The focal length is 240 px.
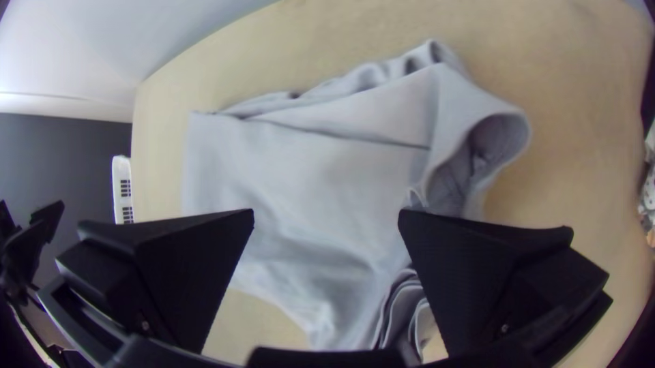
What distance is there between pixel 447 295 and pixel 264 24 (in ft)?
0.960

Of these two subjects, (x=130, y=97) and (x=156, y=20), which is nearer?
(x=156, y=20)

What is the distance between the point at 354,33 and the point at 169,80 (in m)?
0.377

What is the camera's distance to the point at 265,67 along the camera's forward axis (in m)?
0.232

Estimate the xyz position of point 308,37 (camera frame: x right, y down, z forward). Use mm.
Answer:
(-20, -116, 208)

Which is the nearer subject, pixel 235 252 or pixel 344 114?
pixel 235 252

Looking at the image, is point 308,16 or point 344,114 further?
point 308,16

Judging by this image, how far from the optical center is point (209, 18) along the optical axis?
0.289 meters

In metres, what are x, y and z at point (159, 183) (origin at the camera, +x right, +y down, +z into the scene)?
(-0.328, 0.053, 0.369)

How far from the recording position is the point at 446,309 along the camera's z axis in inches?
2.42

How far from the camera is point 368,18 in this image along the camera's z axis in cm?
17.8

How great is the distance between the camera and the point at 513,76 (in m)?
0.124

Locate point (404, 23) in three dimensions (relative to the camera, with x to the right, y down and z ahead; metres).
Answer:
(0.063, -0.109, 0.163)

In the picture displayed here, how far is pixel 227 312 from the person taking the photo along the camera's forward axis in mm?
273

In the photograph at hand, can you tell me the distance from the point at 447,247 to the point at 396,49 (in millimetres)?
154

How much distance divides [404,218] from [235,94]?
0.767 feet

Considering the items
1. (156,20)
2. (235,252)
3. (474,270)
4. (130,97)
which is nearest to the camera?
(474,270)

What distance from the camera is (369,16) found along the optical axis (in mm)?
178

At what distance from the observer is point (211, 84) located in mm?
282

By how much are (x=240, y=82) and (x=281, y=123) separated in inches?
5.07

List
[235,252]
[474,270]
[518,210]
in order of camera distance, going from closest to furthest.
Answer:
[474,270] → [235,252] → [518,210]

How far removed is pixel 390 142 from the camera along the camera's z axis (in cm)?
12.3
